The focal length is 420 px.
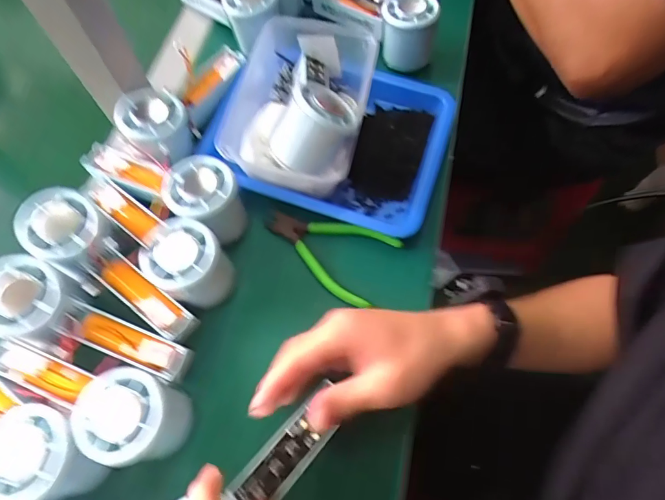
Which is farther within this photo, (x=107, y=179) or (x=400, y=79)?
(x=400, y=79)

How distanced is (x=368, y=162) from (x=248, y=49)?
195mm

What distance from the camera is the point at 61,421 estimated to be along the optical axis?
0.271 m

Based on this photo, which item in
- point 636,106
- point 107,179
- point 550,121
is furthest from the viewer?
point 550,121

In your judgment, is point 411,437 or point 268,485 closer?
point 268,485

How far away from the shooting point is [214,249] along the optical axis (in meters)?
0.323

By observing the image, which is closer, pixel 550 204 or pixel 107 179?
pixel 107 179

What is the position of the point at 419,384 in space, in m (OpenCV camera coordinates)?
(0.059, 0.090, 0.282)

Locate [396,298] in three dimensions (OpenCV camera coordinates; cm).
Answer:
(6.5, 4.9, 42.3)

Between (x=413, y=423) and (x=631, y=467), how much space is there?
0.463 ft

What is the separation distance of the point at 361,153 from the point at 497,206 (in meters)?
0.626

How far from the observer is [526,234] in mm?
972

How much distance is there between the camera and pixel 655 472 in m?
0.245

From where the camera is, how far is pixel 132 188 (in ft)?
1.249

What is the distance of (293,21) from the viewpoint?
40.6 cm

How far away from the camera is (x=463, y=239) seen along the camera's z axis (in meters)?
0.991

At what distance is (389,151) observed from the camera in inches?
16.55

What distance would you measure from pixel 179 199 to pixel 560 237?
95.8 cm

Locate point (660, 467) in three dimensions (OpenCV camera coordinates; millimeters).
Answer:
(190, 126, 242)

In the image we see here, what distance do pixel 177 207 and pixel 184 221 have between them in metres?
0.016

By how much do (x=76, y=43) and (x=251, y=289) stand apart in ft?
0.795

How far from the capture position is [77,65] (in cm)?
35.1

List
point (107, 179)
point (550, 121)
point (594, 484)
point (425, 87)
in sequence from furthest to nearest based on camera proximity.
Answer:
point (550, 121), point (425, 87), point (107, 179), point (594, 484)
